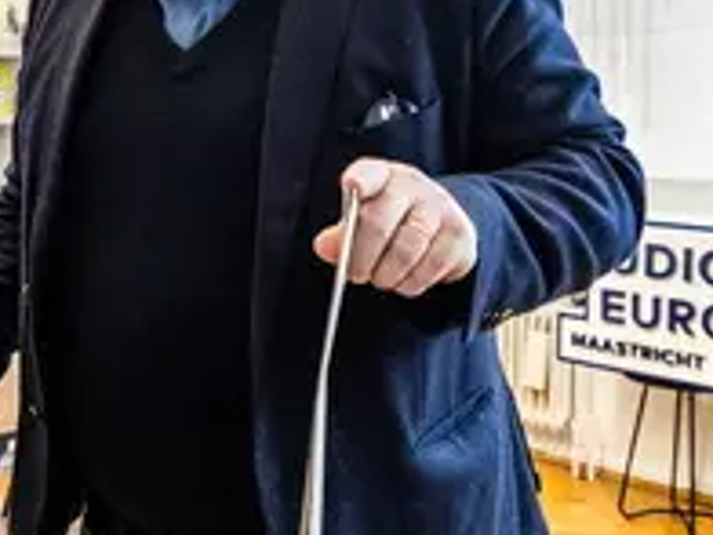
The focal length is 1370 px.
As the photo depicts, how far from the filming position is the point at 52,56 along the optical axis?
131 centimetres

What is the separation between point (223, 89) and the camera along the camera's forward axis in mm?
1173

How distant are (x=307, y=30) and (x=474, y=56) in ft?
0.49

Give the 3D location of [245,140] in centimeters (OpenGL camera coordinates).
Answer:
(-9, 11, -114)

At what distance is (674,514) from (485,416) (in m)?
3.38

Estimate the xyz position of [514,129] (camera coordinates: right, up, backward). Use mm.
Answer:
(131, 116, -1171)

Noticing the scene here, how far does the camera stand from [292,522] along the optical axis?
3.52 feet

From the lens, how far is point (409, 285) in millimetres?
877

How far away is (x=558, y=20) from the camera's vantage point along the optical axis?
1223mm

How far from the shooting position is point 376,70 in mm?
1131

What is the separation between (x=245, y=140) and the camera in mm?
1145

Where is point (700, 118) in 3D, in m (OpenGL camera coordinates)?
(1.06, 0.46, -4.37)

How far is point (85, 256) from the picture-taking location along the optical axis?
47.7 inches

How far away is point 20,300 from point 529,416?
3894 mm

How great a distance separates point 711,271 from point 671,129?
736 mm

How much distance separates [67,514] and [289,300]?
0.33 m

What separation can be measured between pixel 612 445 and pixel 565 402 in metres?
0.23

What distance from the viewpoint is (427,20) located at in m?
1.17
